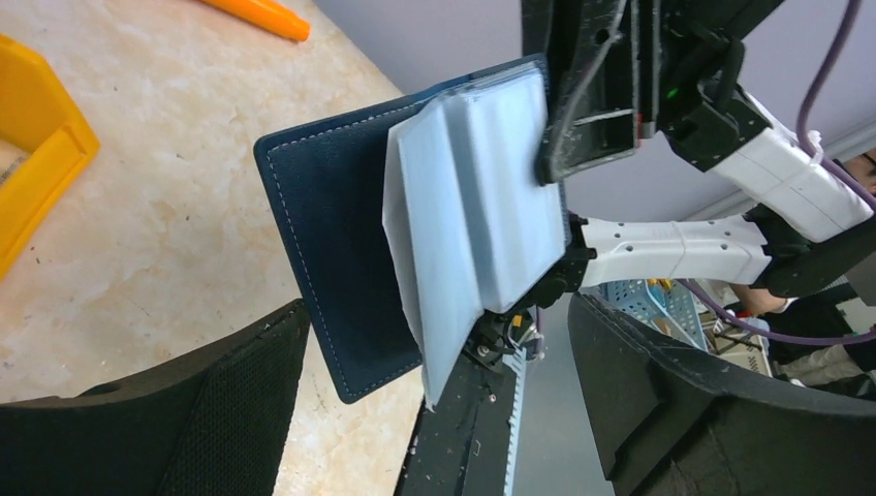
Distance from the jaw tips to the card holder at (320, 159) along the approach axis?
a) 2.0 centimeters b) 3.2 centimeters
a
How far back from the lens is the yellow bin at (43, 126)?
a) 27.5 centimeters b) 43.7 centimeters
a
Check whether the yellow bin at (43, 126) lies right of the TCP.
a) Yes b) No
b
